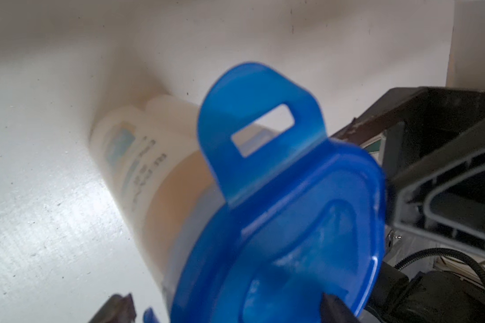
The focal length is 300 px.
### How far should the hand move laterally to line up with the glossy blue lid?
right 2.0 cm

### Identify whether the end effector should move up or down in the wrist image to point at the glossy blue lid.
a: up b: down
a

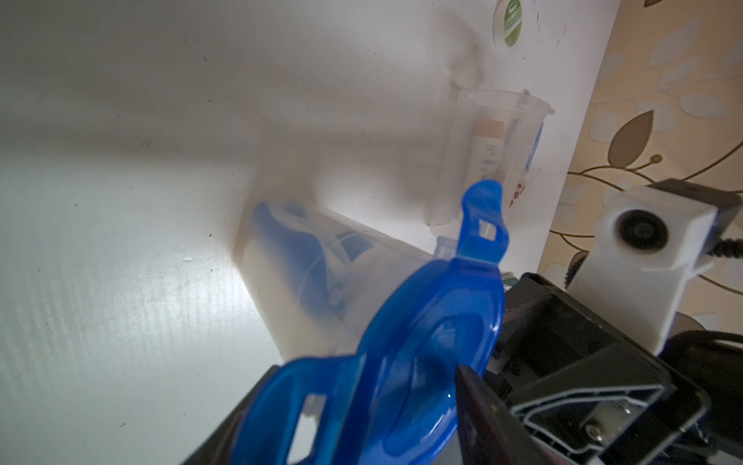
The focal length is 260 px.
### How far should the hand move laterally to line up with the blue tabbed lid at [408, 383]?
right 1.2 cm

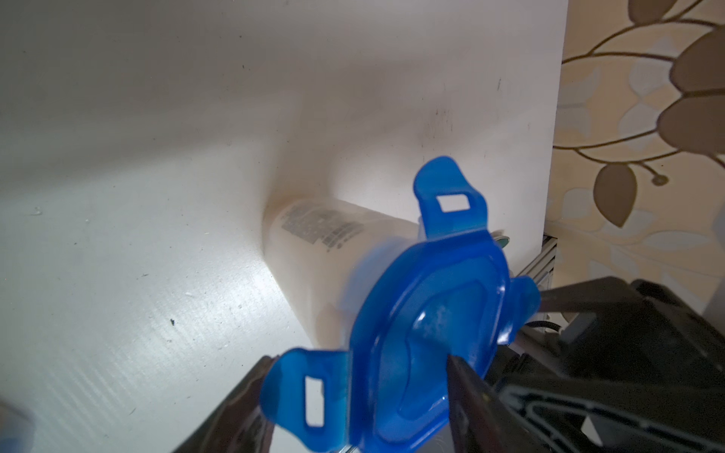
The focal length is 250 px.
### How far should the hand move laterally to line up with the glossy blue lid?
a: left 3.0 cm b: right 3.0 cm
b

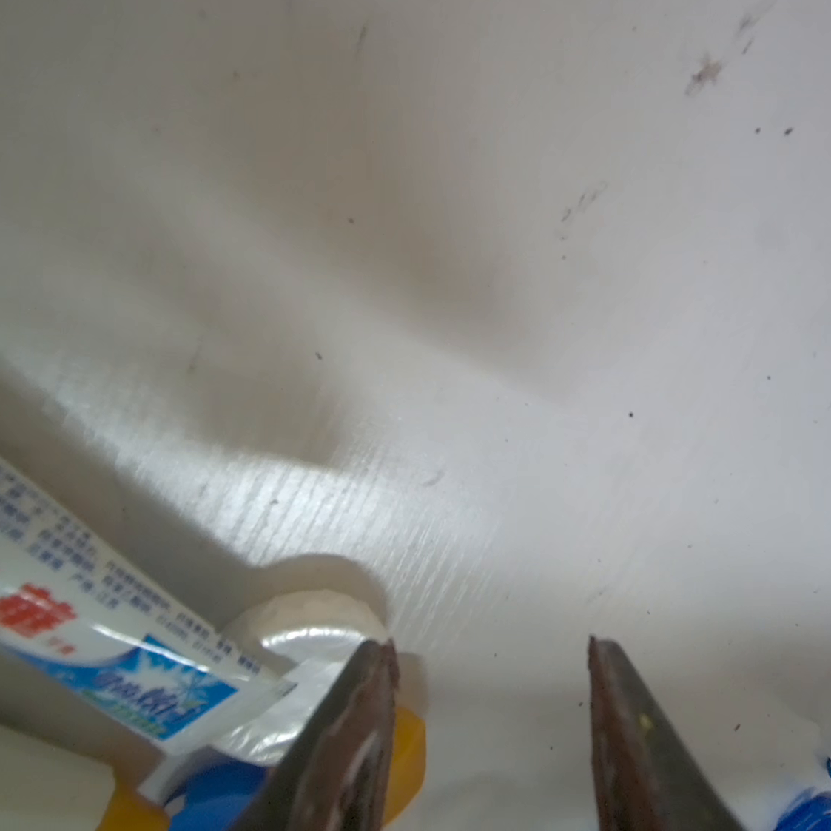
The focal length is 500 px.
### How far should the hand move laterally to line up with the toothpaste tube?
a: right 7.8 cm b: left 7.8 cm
b

